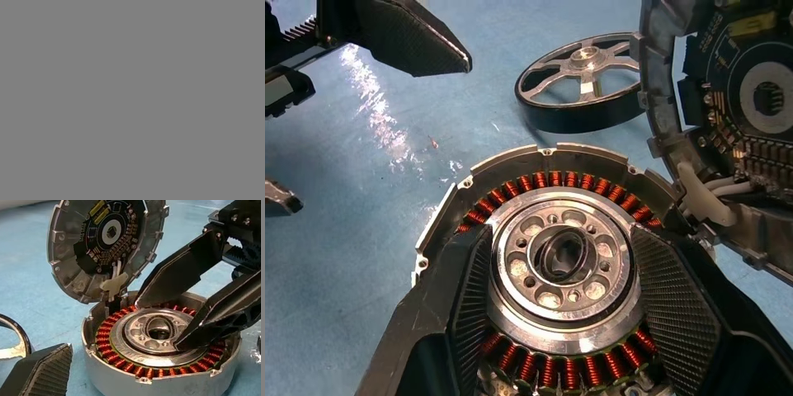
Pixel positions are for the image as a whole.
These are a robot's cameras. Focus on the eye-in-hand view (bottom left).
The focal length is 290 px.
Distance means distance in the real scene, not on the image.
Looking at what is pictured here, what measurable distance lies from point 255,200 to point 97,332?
0.120 meters

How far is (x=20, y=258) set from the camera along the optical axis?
35.3 centimetres

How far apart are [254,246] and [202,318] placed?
56mm

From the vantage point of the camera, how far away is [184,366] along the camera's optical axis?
14.6cm

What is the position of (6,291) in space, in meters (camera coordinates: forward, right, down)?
(0.278, -0.120, -0.006)

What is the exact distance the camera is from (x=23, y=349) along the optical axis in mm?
154

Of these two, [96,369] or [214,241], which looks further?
[214,241]

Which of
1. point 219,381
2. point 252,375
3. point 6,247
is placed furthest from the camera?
point 6,247

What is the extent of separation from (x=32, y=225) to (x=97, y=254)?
0.341 m

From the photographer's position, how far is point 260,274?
0.475 ft

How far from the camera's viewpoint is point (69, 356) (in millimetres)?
104

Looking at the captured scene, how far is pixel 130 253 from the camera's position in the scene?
19.7 centimetres

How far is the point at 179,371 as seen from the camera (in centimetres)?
14.4

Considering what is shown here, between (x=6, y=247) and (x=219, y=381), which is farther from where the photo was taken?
(x=6, y=247)

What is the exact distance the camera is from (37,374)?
7.7 centimetres

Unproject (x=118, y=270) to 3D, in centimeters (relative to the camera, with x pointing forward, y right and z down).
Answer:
(19.2, -0.8, -1.8)

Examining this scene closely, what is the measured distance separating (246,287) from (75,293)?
0.314ft
